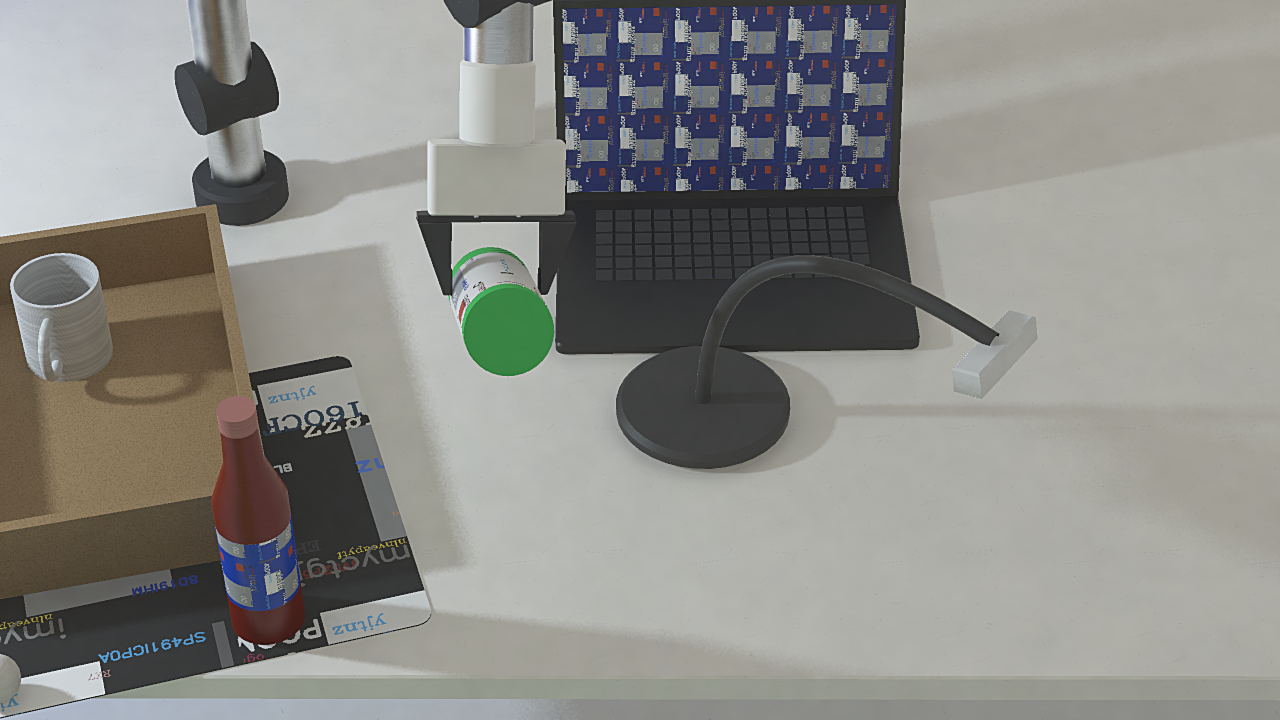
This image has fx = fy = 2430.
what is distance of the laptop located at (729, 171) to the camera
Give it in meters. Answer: 2.41
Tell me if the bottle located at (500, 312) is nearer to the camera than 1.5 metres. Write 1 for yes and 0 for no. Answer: 0
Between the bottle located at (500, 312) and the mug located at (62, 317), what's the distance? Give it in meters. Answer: 0.53
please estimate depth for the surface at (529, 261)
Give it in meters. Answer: 2.36
